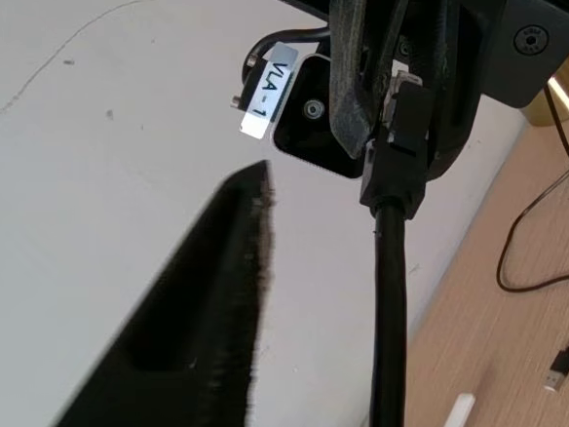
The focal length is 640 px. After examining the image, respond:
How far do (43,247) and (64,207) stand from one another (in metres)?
0.031

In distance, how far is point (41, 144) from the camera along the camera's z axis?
18.38 inches

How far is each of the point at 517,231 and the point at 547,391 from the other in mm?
192

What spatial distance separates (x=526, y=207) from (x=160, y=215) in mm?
346

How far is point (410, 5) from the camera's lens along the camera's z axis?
15.8 cm

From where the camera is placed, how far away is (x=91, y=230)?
1.546ft

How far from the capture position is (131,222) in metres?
0.486

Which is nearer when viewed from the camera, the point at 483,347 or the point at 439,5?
the point at 439,5

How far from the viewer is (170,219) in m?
0.501

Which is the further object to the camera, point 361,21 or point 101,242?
point 101,242

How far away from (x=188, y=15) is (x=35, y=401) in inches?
12.36

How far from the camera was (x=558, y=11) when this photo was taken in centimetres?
17.8

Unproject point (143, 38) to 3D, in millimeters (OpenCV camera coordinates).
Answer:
(-108, -137, 515)

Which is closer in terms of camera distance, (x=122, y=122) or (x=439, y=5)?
(x=439, y=5)

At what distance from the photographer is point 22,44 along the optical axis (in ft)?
1.547

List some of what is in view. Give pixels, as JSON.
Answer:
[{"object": "black cable", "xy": [389, 309]}]

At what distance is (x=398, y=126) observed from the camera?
0.136 m

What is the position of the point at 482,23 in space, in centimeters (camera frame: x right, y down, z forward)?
(5.3, -5.1, 16.5)
